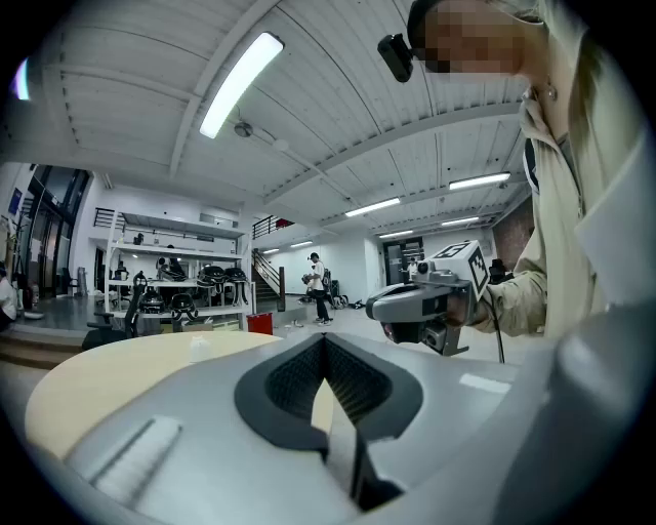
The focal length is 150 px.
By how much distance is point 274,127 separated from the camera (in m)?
1.551

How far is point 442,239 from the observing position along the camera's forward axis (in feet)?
17.848

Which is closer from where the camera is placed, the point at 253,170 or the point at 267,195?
the point at 253,170

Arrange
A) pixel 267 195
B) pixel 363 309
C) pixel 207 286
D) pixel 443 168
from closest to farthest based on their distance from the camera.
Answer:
pixel 207 286 → pixel 443 168 → pixel 267 195 → pixel 363 309

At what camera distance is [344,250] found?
19.069 feet

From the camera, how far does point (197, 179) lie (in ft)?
7.231

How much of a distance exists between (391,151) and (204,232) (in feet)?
10.741

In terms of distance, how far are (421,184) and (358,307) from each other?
13.496ft

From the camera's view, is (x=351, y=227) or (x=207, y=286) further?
(x=351, y=227)

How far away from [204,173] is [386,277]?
668.7cm

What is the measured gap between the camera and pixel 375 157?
2.216 m

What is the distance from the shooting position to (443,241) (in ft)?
17.785

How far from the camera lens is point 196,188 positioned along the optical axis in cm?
225.1

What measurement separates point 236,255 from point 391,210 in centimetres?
431.3

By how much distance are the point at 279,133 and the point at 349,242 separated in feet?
14.673

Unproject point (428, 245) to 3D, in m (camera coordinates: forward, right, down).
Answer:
(5.694, 4.267, -0.599)

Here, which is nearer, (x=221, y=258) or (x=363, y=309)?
(x=221, y=258)

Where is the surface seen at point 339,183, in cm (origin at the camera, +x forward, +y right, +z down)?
(295.5, 28.3, -157.6)

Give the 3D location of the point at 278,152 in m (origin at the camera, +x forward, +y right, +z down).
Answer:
(1.988, -0.714, -1.620)

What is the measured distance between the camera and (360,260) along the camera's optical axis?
5.458 m

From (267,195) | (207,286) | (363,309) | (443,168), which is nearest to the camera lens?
(207,286)

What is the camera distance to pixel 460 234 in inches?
201.57

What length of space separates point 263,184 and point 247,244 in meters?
1.302
